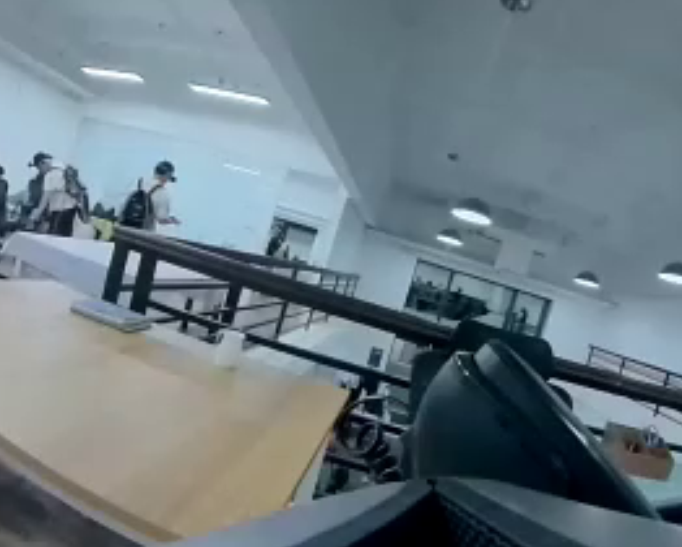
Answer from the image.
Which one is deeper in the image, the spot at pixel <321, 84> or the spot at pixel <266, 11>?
The spot at pixel <321, 84>.
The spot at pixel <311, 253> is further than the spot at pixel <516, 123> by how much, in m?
1.63 m.
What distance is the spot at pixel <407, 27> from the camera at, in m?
3.45 m.
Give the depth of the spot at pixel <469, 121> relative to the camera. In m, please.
4.54 m.
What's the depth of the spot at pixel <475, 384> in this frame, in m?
0.13 m.
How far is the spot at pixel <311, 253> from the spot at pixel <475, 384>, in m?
5.71 m.
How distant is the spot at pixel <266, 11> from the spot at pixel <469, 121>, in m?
3.45 m.
